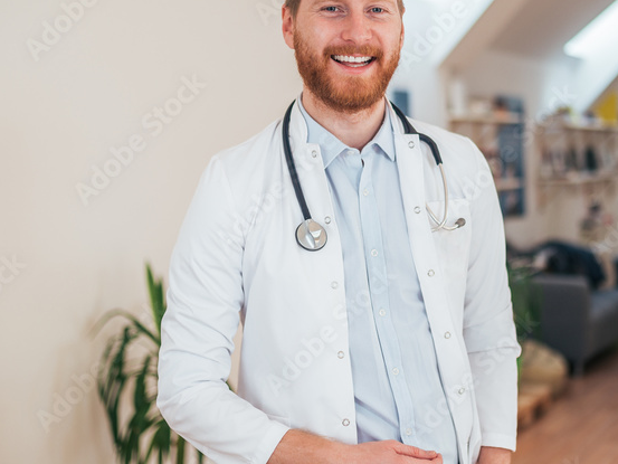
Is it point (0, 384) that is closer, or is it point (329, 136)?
point (329, 136)

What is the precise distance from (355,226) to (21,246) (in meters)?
1.86

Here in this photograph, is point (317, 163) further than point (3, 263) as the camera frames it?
No

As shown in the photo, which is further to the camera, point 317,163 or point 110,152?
point 110,152

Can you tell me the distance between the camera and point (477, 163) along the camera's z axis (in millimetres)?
1557

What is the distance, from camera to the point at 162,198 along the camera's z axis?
3503 millimetres

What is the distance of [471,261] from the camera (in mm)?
1553

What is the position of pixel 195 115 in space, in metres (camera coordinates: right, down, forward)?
(-0.47, -0.48, 3.60)

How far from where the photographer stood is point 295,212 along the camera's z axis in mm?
1397

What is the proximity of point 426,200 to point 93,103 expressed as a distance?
202cm

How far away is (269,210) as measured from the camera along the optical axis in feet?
4.56

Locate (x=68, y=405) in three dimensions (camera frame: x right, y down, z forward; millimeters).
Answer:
(-843, 609, 3169)

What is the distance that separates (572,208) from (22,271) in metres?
6.38

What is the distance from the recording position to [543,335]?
5850mm

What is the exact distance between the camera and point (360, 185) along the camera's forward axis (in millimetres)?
1442

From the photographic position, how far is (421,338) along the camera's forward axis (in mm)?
1411

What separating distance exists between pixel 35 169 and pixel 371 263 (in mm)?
1897

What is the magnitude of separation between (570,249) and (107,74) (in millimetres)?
4479

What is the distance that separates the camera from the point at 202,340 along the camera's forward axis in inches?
53.5

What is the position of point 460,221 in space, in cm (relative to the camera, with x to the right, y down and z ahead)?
(26, -2, 147)

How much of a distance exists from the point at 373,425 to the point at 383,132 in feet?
1.60
